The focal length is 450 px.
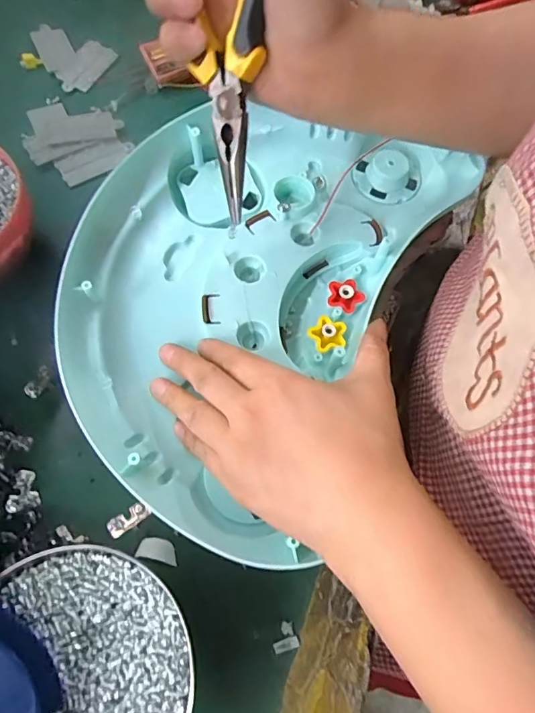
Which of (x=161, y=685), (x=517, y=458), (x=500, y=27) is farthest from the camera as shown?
(x=500, y=27)

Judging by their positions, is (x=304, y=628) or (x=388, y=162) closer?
(x=304, y=628)

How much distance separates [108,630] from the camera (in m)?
0.237

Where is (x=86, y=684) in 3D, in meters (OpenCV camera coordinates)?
(-0.090, 0.163, 0.224)

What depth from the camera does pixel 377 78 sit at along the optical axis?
0.232m

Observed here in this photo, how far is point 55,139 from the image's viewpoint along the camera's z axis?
1.308ft

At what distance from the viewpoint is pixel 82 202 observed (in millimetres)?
390

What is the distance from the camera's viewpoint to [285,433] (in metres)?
0.212

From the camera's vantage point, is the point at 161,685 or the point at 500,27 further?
the point at 500,27

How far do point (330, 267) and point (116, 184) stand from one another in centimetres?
16.0

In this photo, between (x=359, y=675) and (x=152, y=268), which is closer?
(x=359, y=675)

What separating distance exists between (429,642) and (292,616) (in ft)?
0.420

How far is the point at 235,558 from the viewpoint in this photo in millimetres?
218

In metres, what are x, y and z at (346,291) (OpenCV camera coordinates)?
(0.056, -0.046, 0.319)

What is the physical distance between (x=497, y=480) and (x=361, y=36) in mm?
213

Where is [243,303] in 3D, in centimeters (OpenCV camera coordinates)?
(-1.6, -3.6, 30.6)

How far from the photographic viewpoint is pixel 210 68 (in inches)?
9.05

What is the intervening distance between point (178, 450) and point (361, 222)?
20.7cm

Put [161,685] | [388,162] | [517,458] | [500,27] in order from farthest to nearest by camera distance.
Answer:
[388,162], [500,27], [161,685], [517,458]

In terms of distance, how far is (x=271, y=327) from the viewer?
30.2 centimetres

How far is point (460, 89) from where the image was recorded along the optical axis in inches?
10.05

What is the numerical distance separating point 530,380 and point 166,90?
42.7cm

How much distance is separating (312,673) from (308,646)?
13 millimetres
